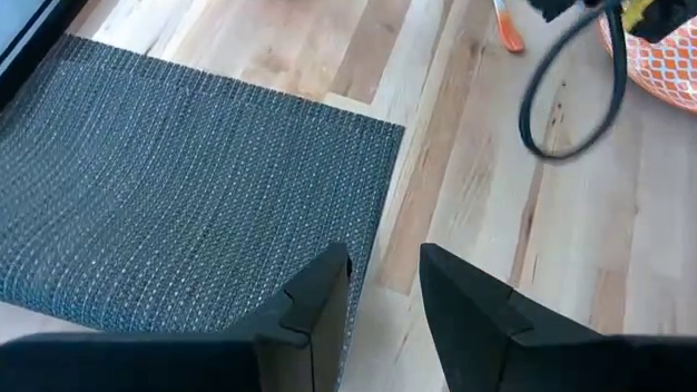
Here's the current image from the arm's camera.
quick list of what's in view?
There's a dark woven mat, a black cable loop, part of an orange and white patterned dish, the tip of an orange item and two black gripper fingers on a wood-look surface.
More than 0.2 m between the camera and the point at <52, 128>? Return a boolean.
true
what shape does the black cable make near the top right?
It hangs down in a rounded loop.
How far from the camera would you say the dark grey ribbed rectangular placemat at <180, 206> is (metres)?
0.305 m
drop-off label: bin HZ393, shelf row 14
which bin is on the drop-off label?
The label says bin HZ393.
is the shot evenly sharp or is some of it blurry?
Somewhat soft and blurry
